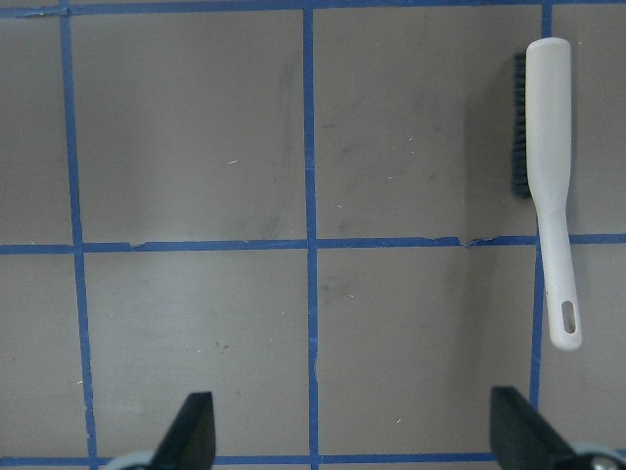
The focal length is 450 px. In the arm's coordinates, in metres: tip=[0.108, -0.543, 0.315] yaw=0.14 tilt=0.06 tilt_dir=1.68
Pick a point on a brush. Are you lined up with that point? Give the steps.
Brush: at (548, 166)
Going straight down, the gripper lands at: (328, 279)
Gap right in the picture ≈ 0.198 m
Gap up in the picture ≈ 0.104 m
Picture right, in the arm's axes = (cos(yaw), sin(yaw)) = (cos(0.14), sin(0.14)) = (0.990, 0.140)
Picture up, in the arm's axes = (-sin(yaw), cos(yaw)) = (-0.140, 0.990)
Move = gap right * picture right + gap up * picture up = 0.198 * (0.990, 0.140) + 0.104 * (-0.140, 0.990) = (0.181, 0.131) m
Target = tip + move = (0.108, -0.543) + (0.181, 0.131) = (0.289, -0.412) m
Distance to move = sqrt(0.181^2 + 0.131^2) = 0.223 m
Lined up (within 0.02 m)? 0.223 >= 0.02, so no
